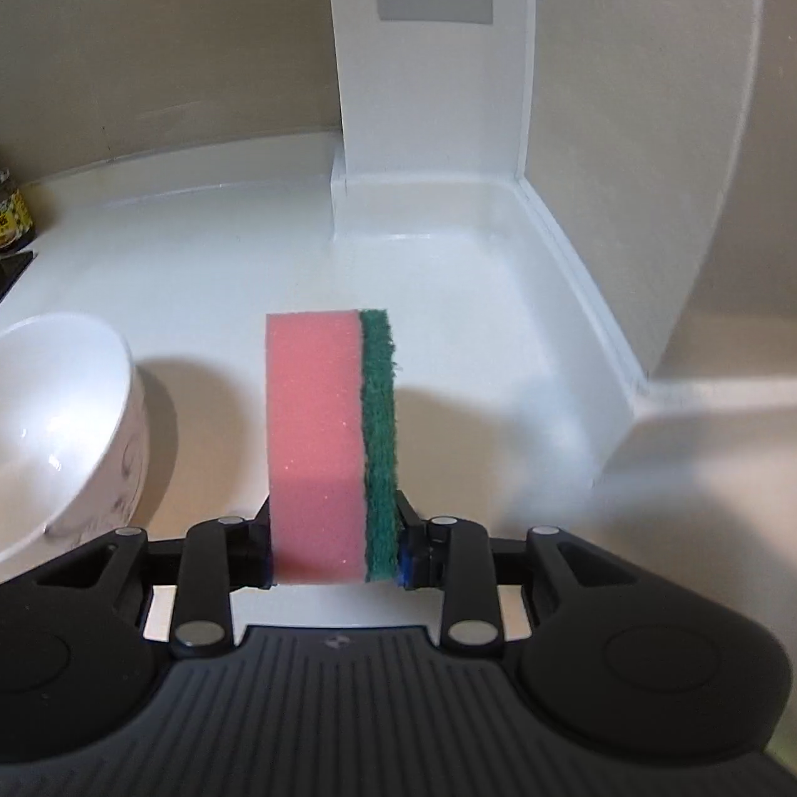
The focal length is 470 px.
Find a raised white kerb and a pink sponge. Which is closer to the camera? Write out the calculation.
Raised white kerb: pixel (588, 297), depth ≈ 22.7 cm
Pink sponge: pixel (316, 435), depth ≈ 10.3 cm
Compare the depths: 10.3 < 22.7
Closer: pink sponge
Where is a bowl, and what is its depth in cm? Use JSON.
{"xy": [19, 447], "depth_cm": 24.5}
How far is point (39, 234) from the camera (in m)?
0.487
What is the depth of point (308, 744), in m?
0.038
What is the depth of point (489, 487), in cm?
20.3
